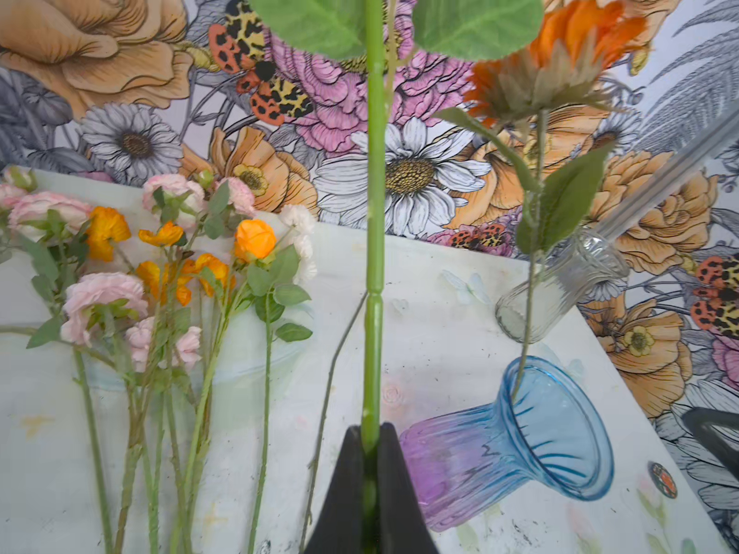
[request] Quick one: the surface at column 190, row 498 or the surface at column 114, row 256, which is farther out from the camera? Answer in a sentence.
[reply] The surface at column 114, row 256 sits farther back.
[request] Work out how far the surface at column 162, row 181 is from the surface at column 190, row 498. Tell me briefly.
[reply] 35.7 cm or so.
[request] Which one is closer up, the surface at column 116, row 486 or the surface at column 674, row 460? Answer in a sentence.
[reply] The closer one is the surface at column 116, row 486.
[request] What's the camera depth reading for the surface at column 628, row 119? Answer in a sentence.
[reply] It's 58.0 cm away.
